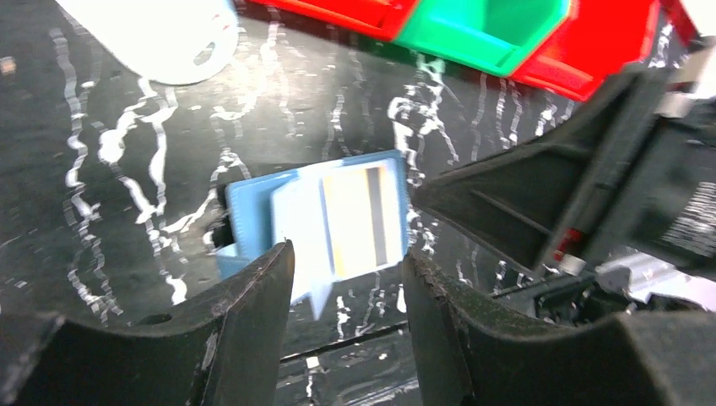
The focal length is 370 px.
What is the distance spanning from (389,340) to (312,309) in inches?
3.82

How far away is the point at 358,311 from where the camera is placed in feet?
1.106

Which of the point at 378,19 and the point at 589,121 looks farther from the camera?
the point at 378,19

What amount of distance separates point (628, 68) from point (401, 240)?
8.52 inches

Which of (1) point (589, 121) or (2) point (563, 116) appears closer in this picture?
(1) point (589, 121)

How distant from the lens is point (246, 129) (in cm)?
26.4

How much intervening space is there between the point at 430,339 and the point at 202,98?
8.81 inches

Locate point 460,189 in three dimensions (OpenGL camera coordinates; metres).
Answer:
(0.059, 0.009, -0.196)

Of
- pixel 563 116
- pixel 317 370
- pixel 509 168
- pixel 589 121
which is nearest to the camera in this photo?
pixel 589 121

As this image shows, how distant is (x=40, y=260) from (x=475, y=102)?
0.365 m

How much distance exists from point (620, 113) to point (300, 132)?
20.3 centimetres

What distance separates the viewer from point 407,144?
32.8cm

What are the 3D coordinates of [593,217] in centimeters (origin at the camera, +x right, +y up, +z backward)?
(11.2, -0.5, -16.6)

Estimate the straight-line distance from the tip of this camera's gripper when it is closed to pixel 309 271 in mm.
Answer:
151

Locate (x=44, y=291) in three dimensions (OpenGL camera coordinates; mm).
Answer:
(-194, -53, -228)

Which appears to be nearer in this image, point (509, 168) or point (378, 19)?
point (509, 168)

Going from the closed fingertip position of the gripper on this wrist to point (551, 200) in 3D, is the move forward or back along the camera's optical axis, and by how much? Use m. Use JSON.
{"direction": "forward", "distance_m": 0.023}

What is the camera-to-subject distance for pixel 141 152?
0.238 meters

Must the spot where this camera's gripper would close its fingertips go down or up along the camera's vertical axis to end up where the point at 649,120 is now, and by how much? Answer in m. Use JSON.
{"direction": "up", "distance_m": 0.051}

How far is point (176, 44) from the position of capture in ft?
0.767

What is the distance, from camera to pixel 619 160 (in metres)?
0.147

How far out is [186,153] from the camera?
0.250 m

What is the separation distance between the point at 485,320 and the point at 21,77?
0.884ft

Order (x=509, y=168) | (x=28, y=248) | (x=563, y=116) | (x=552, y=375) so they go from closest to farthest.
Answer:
(x=552, y=375)
(x=509, y=168)
(x=28, y=248)
(x=563, y=116)

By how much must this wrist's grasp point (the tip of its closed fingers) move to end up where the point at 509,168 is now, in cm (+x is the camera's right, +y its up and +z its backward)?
(8.0, 3.6, -3.0)

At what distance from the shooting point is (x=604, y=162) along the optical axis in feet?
0.491

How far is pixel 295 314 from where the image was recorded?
30.9 cm
